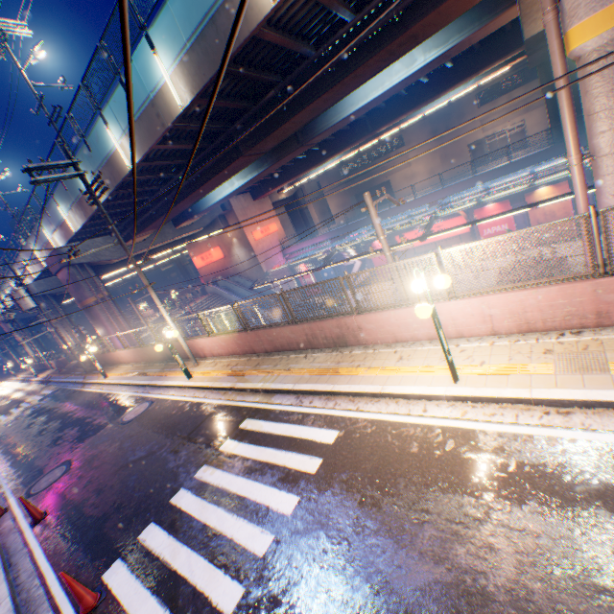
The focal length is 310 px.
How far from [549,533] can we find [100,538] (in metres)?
8.27

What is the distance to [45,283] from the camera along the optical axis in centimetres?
3262

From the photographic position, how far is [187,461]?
789 centimetres

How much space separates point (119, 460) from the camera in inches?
375

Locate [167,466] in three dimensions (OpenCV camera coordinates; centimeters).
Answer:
(-367, 420, 808)

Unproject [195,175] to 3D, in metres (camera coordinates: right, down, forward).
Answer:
(-6.17, -7.28, 16.95)

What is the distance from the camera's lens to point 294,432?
7.17 m

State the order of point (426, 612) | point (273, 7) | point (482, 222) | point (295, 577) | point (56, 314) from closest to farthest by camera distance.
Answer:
point (426, 612), point (295, 577), point (273, 7), point (482, 222), point (56, 314)

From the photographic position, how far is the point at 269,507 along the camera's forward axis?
554 centimetres

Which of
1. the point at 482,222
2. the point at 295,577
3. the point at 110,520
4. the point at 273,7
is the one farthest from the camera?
the point at 482,222

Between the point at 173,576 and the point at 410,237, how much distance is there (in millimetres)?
29777

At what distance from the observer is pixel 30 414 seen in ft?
67.3

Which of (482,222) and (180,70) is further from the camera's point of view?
(482,222)

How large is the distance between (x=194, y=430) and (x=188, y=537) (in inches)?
150

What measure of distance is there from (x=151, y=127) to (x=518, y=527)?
1630 centimetres

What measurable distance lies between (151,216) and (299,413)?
19.8 meters

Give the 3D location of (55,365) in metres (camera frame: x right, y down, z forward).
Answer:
(-29.22, 6.74, 35.62)

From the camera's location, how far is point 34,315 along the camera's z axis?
4828 centimetres

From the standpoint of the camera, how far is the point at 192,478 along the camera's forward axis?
721cm

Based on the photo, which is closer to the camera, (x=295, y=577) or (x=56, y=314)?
(x=295, y=577)

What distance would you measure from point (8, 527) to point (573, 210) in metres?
34.3

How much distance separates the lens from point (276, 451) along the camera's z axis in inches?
268
